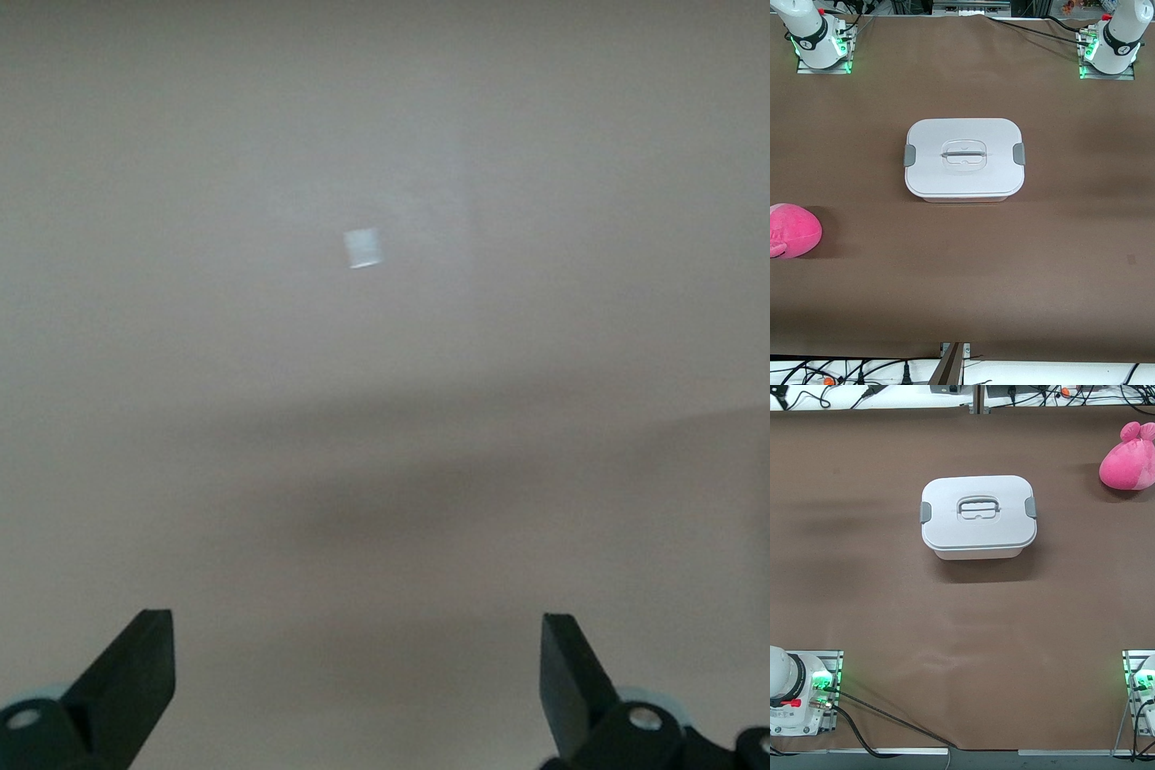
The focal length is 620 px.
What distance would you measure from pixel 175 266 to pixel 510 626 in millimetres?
437

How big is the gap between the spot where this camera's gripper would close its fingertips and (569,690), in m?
0.060

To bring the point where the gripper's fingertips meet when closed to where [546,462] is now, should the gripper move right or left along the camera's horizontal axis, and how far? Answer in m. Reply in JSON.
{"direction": "right", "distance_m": 0.148}

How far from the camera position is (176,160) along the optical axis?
499 mm

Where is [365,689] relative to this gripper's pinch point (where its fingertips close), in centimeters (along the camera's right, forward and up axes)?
(-1.2, 42.2, -22.5)

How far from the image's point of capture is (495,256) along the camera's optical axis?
50.9cm

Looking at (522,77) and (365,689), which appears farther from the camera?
(365,689)

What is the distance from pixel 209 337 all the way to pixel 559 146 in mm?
324

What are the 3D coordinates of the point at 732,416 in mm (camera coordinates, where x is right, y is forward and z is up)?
(301, 528, -27)

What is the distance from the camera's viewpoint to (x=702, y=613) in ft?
1.848

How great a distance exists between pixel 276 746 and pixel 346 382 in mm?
364

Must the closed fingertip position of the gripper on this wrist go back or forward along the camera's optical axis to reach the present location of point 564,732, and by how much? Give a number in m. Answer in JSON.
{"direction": "back", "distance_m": 0.036}

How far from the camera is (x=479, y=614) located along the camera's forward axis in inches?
22.49

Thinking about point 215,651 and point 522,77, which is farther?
point 215,651

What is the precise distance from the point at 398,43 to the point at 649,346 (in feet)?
1.037

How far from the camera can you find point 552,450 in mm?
541

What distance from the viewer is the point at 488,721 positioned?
0.590 meters

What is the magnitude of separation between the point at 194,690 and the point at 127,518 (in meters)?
0.180

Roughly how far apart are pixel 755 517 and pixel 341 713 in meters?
0.424

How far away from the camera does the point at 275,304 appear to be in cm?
52.0

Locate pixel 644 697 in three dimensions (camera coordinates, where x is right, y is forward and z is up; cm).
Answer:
(24.8, 58.2, -29.9)

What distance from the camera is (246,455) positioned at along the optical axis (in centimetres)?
54.6

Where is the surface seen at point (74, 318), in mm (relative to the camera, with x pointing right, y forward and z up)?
(-259, 524, 56)

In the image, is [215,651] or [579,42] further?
[215,651]

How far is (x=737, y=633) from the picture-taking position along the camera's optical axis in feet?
1.856
